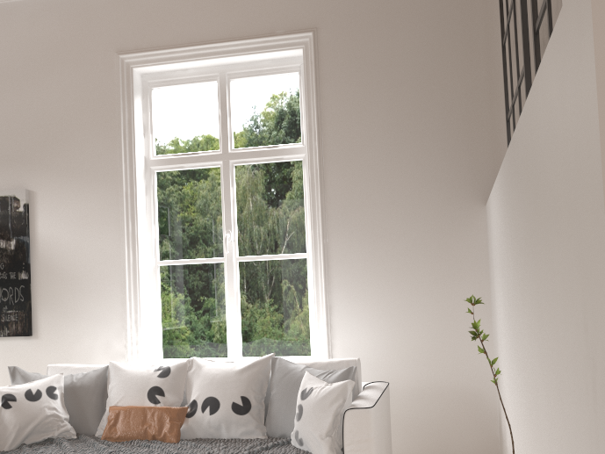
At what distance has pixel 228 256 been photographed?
469 centimetres

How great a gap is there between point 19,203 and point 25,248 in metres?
0.29

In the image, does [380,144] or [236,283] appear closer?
[380,144]

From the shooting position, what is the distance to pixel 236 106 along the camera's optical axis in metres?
4.78

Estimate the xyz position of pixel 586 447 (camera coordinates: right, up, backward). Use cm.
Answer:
(43, -33, -119)

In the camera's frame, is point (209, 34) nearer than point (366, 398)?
No

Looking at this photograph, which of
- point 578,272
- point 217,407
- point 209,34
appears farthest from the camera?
point 209,34

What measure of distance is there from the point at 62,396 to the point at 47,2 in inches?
98.7

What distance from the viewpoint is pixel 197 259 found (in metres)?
4.74

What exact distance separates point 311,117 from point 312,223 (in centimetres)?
61

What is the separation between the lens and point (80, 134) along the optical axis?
4.74 metres

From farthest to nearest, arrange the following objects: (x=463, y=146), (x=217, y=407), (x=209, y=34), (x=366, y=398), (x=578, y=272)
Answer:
1. (x=209, y=34)
2. (x=463, y=146)
3. (x=217, y=407)
4. (x=366, y=398)
5. (x=578, y=272)

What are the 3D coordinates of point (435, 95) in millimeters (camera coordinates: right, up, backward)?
(732, 723, -4345)

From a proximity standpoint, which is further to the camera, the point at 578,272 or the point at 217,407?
the point at 217,407

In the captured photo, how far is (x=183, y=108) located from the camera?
4846mm

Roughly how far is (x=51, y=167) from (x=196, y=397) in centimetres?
190

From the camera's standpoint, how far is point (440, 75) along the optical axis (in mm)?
4346

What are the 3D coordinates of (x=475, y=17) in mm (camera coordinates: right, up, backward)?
(941, 1144, -4336)

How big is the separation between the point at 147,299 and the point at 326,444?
193 centimetres

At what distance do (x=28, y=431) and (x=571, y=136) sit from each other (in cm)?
317

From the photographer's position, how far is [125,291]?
4602 millimetres

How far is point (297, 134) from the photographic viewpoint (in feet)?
15.4

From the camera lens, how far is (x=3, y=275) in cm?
474
